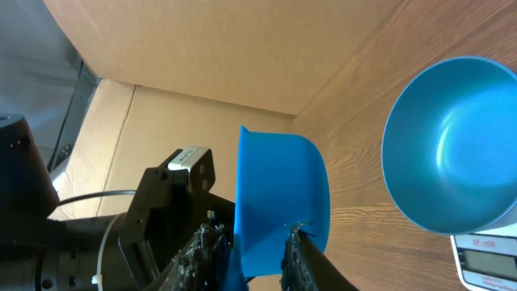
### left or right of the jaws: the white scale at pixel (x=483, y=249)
Right.

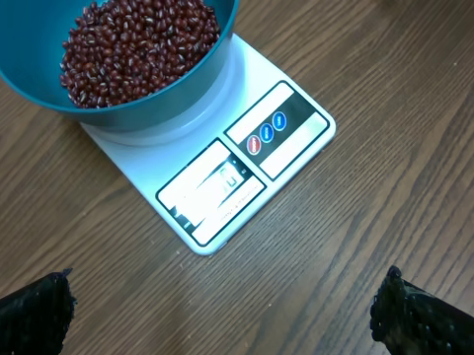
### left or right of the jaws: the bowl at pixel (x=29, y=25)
Left.

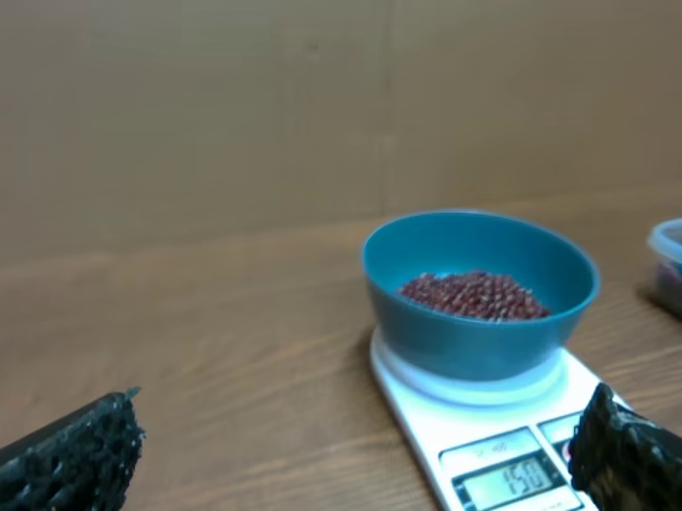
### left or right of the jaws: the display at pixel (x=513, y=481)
Right.

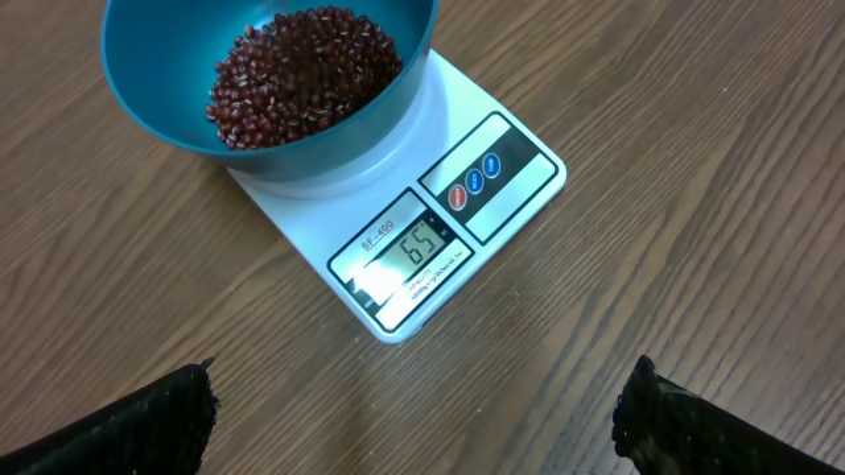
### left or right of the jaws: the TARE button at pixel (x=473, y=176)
Right.

